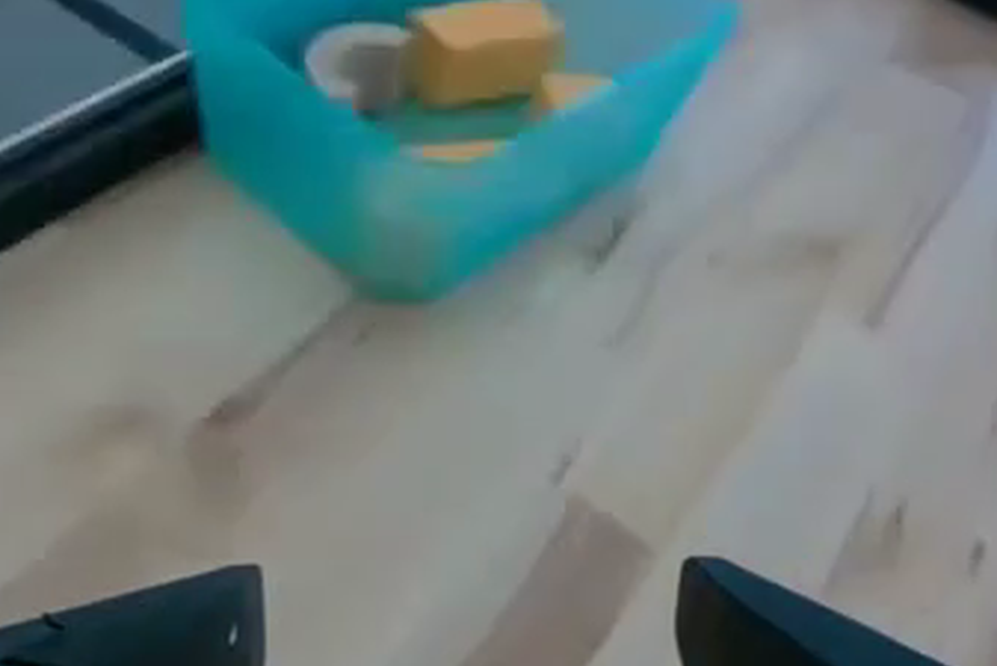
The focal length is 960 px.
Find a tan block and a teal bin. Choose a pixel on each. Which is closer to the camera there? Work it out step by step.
Tan block: at (483, 42), depth ≈ 38.5 cm
Teal bin: at (412, 220), depth ≈ 29.3 cm
Comparison: 29.3 < 38.5
Closer: teal bin
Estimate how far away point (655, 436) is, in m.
0.315
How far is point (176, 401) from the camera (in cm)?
29.3
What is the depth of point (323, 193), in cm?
30.8
